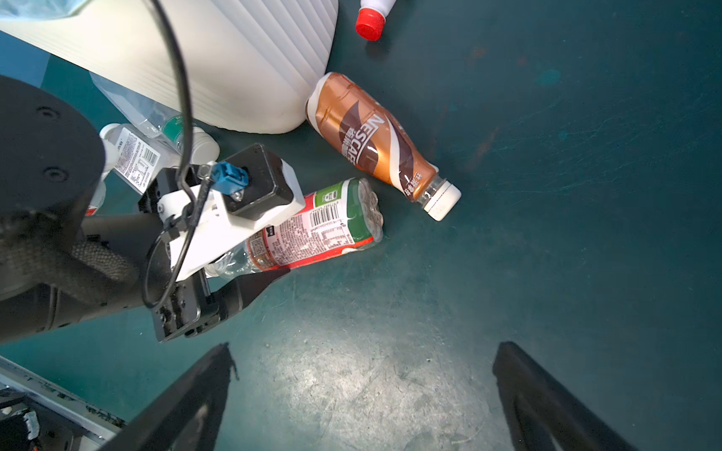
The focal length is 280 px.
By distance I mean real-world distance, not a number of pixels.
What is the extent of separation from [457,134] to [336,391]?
10.25 inches

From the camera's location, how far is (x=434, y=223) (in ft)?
0.889

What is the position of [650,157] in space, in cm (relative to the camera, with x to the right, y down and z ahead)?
(22.9, -5.0, 22.2)

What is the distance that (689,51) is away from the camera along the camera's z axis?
21.8 centimetres

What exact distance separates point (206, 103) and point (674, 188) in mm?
395

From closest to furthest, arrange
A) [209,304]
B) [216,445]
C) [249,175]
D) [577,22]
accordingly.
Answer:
[249,175] < [209,304] < [577,22] < [216,445]

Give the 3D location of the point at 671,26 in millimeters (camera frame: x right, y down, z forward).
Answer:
(258, -155, 223)

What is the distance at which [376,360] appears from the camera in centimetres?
27.7

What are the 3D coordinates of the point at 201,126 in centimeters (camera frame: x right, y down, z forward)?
(-22.1, -13.0, 37.9)

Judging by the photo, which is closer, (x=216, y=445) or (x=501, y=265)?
(x=501, y=265)

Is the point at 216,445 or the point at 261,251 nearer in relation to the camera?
the point at 261,251

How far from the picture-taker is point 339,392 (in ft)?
0.938

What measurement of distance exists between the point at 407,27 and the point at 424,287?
0.262m

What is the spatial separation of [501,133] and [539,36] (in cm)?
9.4

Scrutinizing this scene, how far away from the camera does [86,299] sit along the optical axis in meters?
0.143

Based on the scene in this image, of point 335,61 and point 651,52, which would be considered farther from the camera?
point 335,61

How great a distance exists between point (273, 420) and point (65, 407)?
1.074ft

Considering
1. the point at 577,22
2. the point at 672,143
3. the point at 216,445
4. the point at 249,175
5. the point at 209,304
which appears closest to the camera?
the point at 249,175

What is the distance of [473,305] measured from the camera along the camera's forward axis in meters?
0.255

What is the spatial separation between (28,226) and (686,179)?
389 mm

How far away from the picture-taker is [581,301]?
230mm

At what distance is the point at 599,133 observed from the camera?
0.234 meters

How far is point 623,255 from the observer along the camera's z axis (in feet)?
0.732
